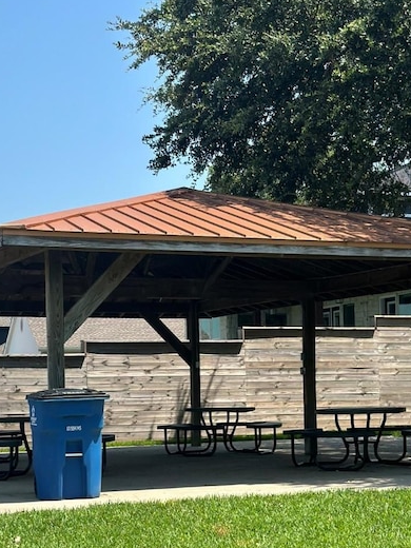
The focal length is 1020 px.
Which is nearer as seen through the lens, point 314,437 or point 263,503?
point 263,503

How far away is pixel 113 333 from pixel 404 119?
20.3 meters

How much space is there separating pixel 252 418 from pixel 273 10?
26.8 ft

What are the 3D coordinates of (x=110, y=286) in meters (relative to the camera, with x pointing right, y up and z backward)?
(-1.01, -0.13, -10.85)

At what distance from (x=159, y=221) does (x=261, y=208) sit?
2.53m

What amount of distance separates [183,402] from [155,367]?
900 mm

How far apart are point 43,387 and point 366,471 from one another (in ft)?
26.2

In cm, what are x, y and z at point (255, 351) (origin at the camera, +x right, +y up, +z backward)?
(100, -155, -2046)

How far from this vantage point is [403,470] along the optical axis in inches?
501

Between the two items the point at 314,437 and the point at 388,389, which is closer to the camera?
the point at 314,437

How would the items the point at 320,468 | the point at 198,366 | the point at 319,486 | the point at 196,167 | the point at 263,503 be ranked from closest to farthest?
the point at 263,503
the point at 319,486
the point at 320,468
the point at 198,366
the point at 196,167

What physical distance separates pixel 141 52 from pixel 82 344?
733 cm

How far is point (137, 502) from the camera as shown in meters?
9.73

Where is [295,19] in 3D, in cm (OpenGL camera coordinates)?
(178, 505, -2074)

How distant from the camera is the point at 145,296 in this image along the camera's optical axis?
52.0ft

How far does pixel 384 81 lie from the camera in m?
18.4

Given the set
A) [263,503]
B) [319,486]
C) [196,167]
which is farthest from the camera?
[196,167]

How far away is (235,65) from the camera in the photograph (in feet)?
69.0

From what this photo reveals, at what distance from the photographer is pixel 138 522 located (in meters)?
8.37

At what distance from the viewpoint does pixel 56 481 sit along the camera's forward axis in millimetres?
10215

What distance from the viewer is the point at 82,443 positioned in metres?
10.3

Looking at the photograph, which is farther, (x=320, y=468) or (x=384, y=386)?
(x=384, y=386)

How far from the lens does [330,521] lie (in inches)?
322
